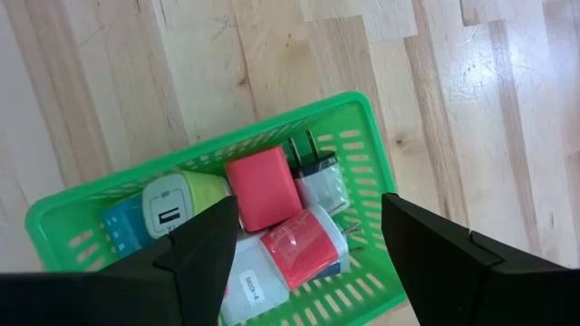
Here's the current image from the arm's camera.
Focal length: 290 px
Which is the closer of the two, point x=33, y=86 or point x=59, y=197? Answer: Between point x=33, y=86 and point x=59, y=197, the one closer to the camera is point x=59, y=197.
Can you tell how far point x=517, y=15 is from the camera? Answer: Along the camera's viewing axis, point x=517, y=15 is 0.249 m out.
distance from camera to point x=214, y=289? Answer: Looking through the camera, point x=214, y=289 is about 0.080 m away.
